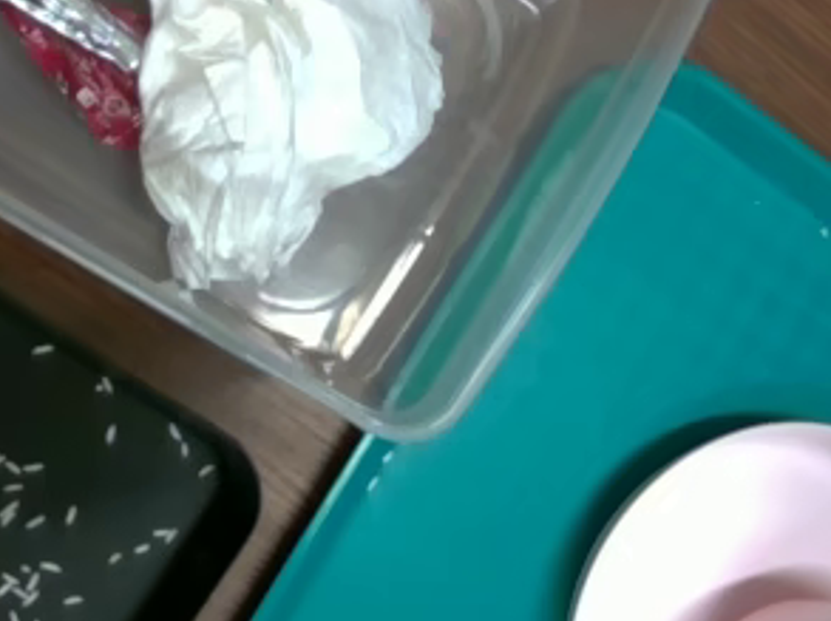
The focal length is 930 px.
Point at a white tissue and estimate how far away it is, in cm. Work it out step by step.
Location: (293, 60)
Opposite edges: (143, 60), (438, 60)
Size in pixels = 438 - 143 = 295 px
True size: about 9.9 cm
Depth = focal length * true size / size in pixels = 930 * 9.9 / 295 = 31.2 cm
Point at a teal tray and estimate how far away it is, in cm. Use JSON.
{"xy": [753, 304], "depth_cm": 38.5}
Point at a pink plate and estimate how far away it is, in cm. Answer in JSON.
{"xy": [789, 514], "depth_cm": 38.5}
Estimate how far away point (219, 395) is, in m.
0.346
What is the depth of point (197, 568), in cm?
34.5
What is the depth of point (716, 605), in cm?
38.0
